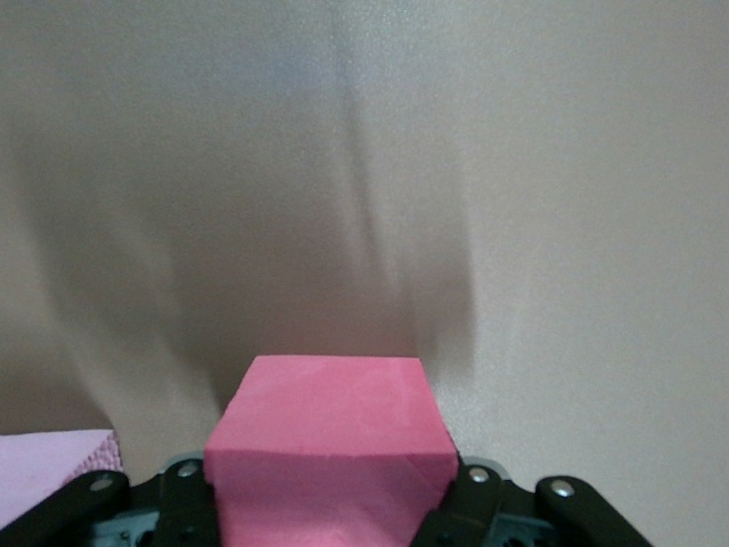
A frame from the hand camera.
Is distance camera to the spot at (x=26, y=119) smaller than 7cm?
No.

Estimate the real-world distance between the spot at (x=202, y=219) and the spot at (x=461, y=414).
11.7cm

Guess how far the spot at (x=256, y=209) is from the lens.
The depth is 14.9cm.

